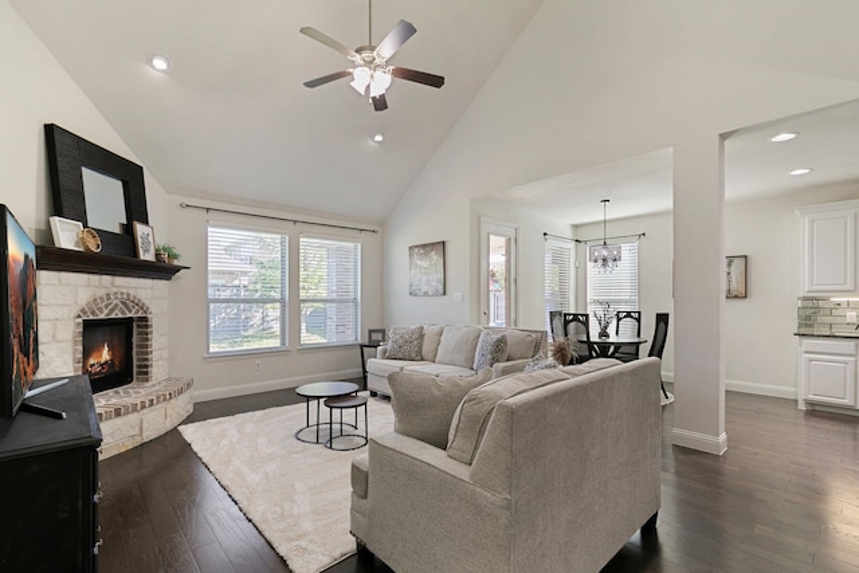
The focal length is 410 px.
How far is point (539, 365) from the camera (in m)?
2.312
